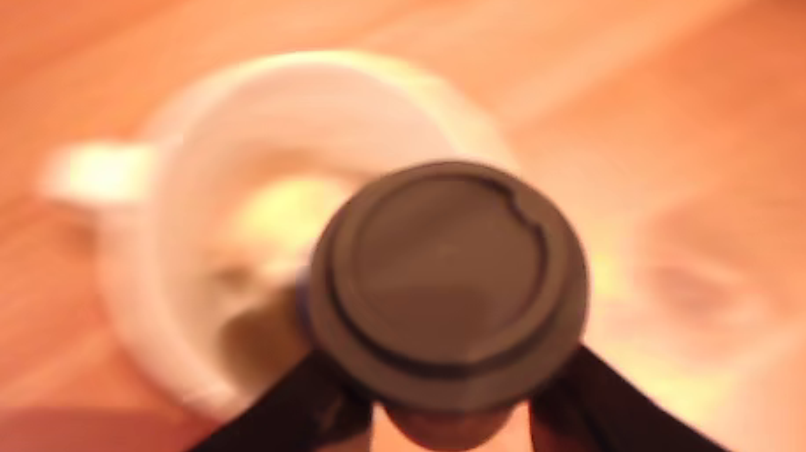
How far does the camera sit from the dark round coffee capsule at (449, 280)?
8.7cm
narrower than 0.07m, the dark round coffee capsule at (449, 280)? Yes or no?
yes
